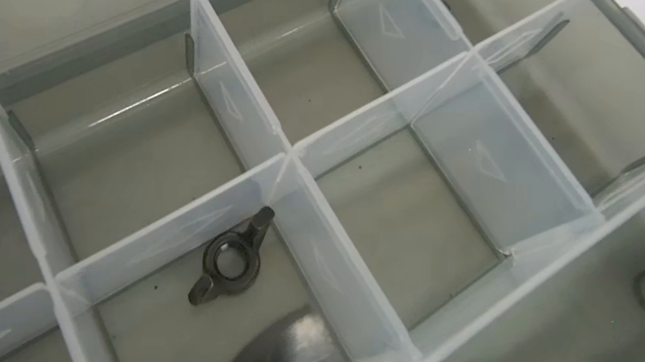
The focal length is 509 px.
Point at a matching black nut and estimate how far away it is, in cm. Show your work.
Position in the image: (223, 261)
Endpoints: (205, 247), (260, 266)
Size in pixels = sqrt((260 - 205)**2 + (266 - 247)**2) = 58 px
True size ~ 2.1 cm
Depth = focal length * true size / size in pixels = 509 * 2.1 / 58 = 18.4 cm
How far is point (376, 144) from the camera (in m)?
0.212
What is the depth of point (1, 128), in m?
0.146
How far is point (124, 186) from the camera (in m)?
0.195
